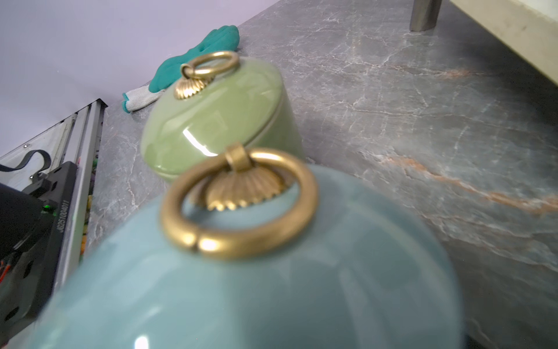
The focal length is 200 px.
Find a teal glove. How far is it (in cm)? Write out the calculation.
Position in the image: (221, 40)
Endpoints: (152, 80), (238, 32)
Size in pixels = √((238 - 152)² + (80 - 32)²) = 98 px
Physical size ≈ 16.7 cm
Depth = focal length · physical size / size in pixels = 200 · 16.7 / 98 = 34.1 cm
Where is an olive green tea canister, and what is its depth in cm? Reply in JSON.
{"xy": [225, 104], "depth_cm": 8.1}
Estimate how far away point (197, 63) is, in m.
0.09
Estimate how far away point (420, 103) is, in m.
0.16
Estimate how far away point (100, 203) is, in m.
0.21
